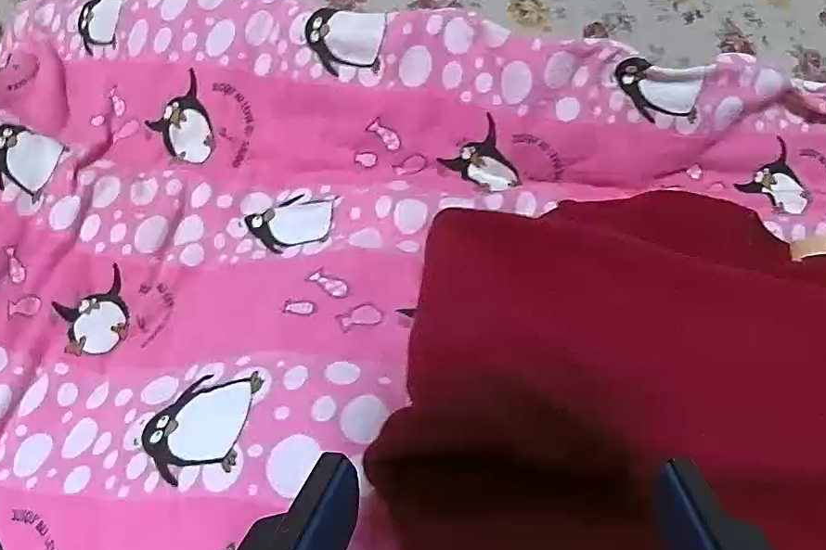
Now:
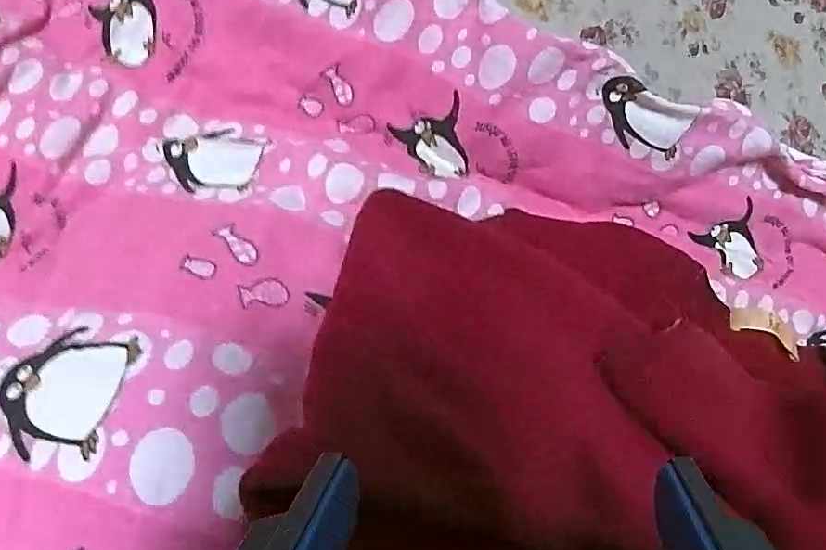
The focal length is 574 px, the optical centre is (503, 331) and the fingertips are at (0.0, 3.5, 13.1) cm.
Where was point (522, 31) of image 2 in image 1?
[529, 45]
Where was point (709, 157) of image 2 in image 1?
[728, 109]
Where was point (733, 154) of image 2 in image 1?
[750, 101]
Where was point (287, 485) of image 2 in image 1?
[409, 456]
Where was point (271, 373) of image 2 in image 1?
[379, 376]
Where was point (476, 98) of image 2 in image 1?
[507, 115]
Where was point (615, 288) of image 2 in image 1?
[670, 246]
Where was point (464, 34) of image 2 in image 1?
[480, 62]
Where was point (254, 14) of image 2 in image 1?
[293, 93]
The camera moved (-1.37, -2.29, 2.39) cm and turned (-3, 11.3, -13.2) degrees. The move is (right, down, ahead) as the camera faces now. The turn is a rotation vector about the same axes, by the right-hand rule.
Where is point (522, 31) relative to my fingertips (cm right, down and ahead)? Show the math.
Same point in image 1: (529, 45)
Lens distortion: too large to triangulate
Estimated depth ≈ 25.5 cm
Right of the camera ≈ 0.9 cm
Down from the camera ≈ -14.8 cm
From the fingertips = (right, down, depth) - fingertips = (0.9, -14.8, 25.5) - (0.0, 3.5, 13.1) = (0.9, -18.3, 12.4) cm
Is that point where the fingertips would close? no
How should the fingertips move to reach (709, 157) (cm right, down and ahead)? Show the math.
Same point in image 1: (728, 109)
Lens distortion: too large to triangulate
Estimated depth ≈ 28.7 cm
Right of the camera ≈ 11.1 cm
Down from the camera ≈ -9.5 cm
From the fingertips = (right, down, depth) - fingertips = (11.1, -9.5, 28.7) - (0.0, 3.5, 13.1) = (11.1, -13.0, 15.6) cm
Is that point where the fingertips would close? no
